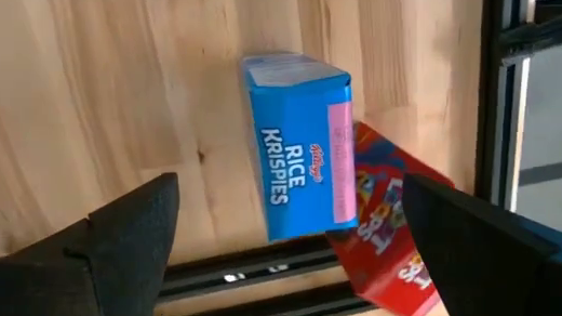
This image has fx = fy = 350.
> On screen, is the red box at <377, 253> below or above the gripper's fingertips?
Below.
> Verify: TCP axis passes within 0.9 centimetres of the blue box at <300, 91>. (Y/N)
N.
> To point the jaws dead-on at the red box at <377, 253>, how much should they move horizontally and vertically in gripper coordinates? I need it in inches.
Right by 1.9 inches, down by 2.6 inches.
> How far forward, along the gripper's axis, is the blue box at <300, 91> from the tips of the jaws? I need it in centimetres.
4.0 centimetres.
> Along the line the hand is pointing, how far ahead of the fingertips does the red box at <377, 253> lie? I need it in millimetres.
49 millimetres.
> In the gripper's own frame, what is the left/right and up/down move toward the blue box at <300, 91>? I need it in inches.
Right by 0.2 inches, up by 0.8 inches.
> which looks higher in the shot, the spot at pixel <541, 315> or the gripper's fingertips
The gripper's fingertips.
